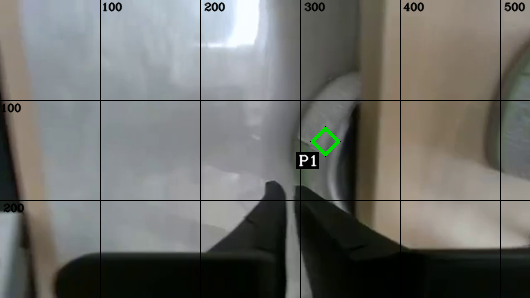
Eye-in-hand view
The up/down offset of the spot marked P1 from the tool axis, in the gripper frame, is 14 mm up.
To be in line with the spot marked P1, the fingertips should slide 17 mm to the right.
